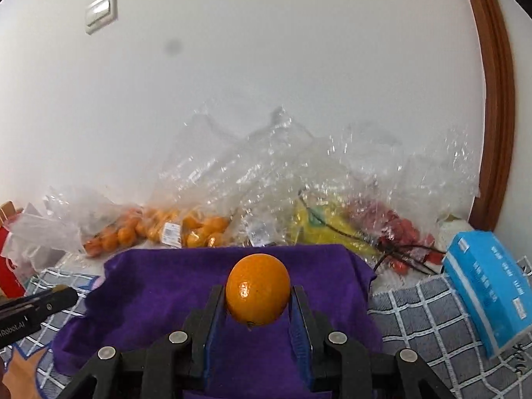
Quick check: is the orange @ (x=258, y=282) less than 8 cm wide? (yes/no)
yes

Which way, closer to the camera or farther from it, must the purple towel @ (x=146, y=297) be carried to arrive at the orange @ (x=258, y=282)?
closer

The purple towel @ (x=146, y=297) is where the orange @ (x=258, y=282) has to end up. Which way does it move, left or right?
left

